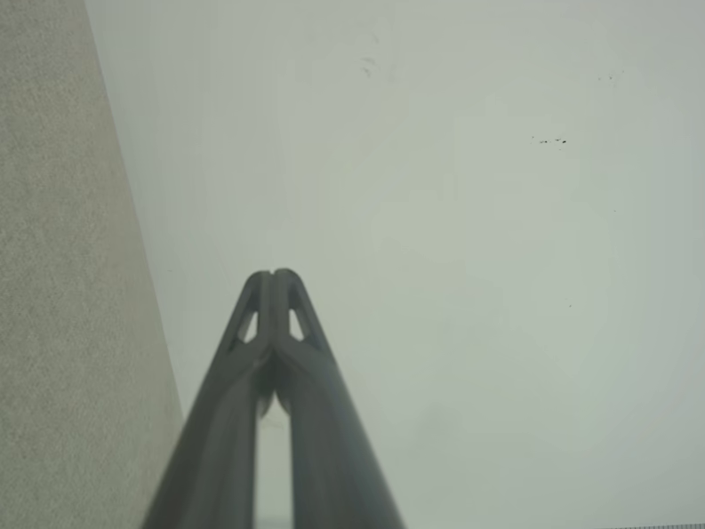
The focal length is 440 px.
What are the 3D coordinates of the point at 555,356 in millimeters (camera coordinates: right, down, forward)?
(372, 169, 863)

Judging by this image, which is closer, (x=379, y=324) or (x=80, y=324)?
(x=80, y=324)

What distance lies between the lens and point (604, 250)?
29.11 inches

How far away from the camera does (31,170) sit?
0.205m

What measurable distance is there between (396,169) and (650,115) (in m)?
0.339

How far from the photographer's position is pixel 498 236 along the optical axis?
69.4 centimetres

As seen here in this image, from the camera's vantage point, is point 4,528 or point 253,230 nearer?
point 4,528

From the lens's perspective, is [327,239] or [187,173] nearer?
[187,173]

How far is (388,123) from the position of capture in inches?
22.13

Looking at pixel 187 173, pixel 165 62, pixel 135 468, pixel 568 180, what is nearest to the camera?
pixel 135 468

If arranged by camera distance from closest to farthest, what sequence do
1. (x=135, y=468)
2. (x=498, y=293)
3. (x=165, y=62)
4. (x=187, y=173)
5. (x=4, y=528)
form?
1. (x=4, y=528)
2. (x=135, y=468)
3. (x=165, y=62)
4. (x=187, y=173)
5. (x=498, y=293)

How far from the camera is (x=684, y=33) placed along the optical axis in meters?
0.548

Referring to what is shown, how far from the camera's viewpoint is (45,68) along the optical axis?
220 mm

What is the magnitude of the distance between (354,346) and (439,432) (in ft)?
1.033

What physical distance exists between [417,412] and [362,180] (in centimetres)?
55.8

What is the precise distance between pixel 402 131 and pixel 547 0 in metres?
0.210

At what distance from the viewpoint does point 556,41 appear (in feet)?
1.750

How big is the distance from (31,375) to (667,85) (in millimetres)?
740

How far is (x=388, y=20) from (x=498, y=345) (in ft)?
1.964

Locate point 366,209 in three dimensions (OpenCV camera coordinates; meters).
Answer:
(0.019, -0.080, 0.634)

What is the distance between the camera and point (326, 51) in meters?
0.499

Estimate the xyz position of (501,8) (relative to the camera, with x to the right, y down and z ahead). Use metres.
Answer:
(0.168, -0.290, 0.502)

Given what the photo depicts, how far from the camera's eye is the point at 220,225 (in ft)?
2.024
